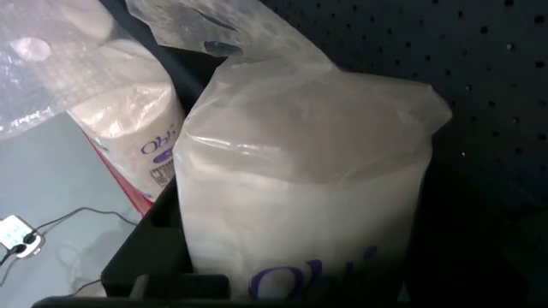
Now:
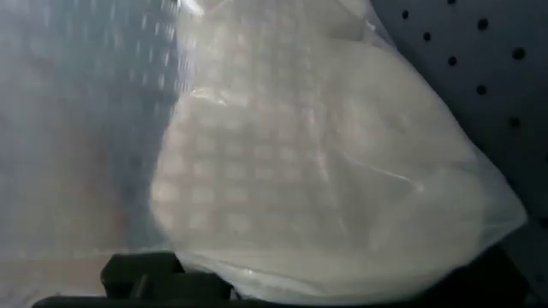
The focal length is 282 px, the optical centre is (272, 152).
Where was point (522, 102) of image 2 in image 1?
[374, 20]
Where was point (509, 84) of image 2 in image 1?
[366, 13]
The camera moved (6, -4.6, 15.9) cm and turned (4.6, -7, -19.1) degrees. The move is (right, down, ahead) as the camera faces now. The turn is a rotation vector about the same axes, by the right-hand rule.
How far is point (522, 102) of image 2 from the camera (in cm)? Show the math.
Same point in image 1: (374, 20)
Lens distortion: small
With the camera's turn undone = (374, 20) rotated by (-4.6, 7, 19.1) degrees = (447, 86)
Parallax in x = 447 - 522 = -75 px
Pixels from centre = 447 - 272 = 175 px
Depth = (focal length · move right - pixels from centre · move ahead) / parallax = (282 · 6 - 175 · 15.9) / (-75) = (1692 - 2782.5) / (-75) = -1090.5 / (-75) = 14.5 cm
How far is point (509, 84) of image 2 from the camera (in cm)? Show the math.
Same point in image 1: (366, 13)
Lens distortion: small
With the camera's turn undone = (366, 13) rotated by (-4.6, 7, 19.1) degrees = (440, 77)
Parallax in x = 440 - 509 = -69 px
Pixels from centre = 440 - 272 = 168 px
Depth = (focal length · move right - pixels from centre · move ahead) / parallax = (282 · 6 - 168 · 15.9) / (-69) = (1692 - 2671.2) / (-69) = -979.2 / (-69) = 14.2 cm
